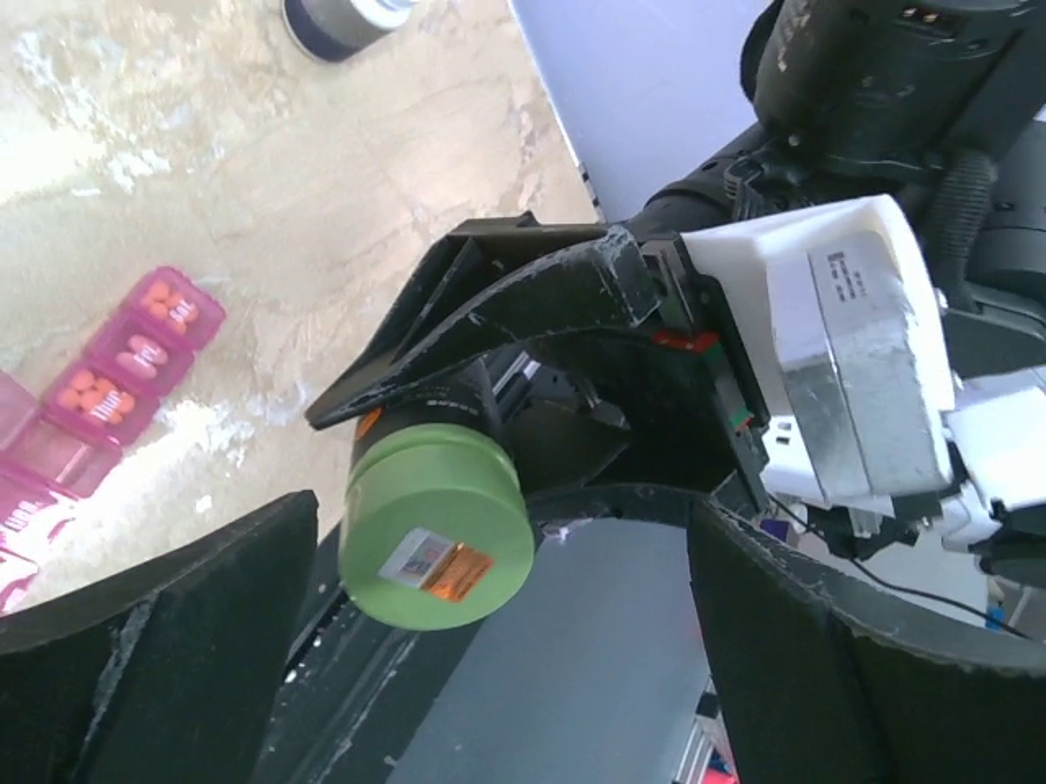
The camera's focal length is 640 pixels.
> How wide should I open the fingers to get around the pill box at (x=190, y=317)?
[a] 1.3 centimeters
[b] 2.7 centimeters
b
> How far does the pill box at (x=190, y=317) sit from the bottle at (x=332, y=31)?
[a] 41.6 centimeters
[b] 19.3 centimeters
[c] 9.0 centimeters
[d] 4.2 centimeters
b
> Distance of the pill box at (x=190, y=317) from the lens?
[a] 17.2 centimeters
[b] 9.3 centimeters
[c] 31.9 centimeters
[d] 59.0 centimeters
c
